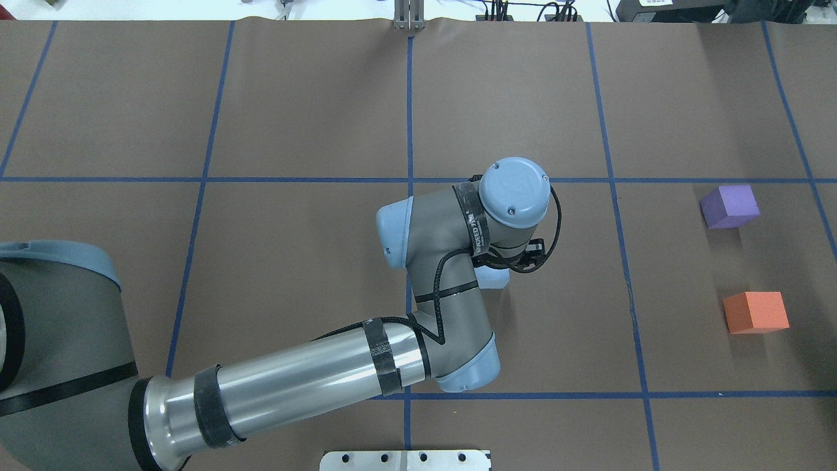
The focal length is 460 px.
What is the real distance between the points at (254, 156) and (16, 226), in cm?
44.9
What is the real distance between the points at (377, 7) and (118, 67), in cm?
62.5
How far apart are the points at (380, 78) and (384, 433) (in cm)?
70.2
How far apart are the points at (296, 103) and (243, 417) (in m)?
0.699
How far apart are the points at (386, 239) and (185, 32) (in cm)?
85.2
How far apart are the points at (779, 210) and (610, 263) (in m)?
0.364
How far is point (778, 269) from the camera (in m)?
0.846
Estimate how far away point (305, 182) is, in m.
0.896
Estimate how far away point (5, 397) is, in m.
0.389
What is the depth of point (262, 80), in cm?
97.6
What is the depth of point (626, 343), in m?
0.791
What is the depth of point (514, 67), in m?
0.993
